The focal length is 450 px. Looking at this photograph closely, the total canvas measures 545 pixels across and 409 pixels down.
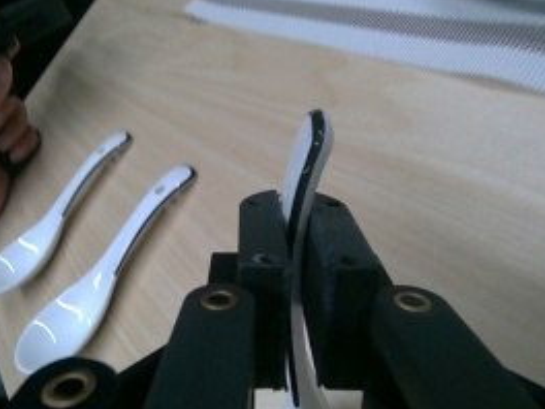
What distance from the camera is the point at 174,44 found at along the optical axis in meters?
0.317

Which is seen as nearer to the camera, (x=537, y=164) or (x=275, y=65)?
(x=537, y=164)

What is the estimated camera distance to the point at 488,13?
0.189 metres

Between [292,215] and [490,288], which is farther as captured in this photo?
[490,288]

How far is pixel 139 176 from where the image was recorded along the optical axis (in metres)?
0.272

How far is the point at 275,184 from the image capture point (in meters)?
0.212

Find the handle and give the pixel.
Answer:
[306, 168]

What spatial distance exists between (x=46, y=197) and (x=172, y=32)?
0.509ft

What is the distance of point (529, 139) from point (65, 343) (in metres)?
0.228

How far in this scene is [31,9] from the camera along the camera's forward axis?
29.1cm

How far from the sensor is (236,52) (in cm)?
27.2

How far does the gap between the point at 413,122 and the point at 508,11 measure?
58 millimetres

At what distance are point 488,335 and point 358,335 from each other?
0.281ft

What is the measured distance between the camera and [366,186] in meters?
0.186

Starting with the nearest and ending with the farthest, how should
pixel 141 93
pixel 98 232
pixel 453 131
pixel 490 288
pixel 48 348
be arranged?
pixel 490 288 < pixel 453 131 < pixel 48 348 < pixel 98 232 < pixel 141 93

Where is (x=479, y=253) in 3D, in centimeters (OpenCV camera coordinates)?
(6.8, 1.6, 15.3)

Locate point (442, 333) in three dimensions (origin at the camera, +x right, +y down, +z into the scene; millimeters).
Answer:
(23, 18, 63)

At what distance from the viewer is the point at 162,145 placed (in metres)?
0.274
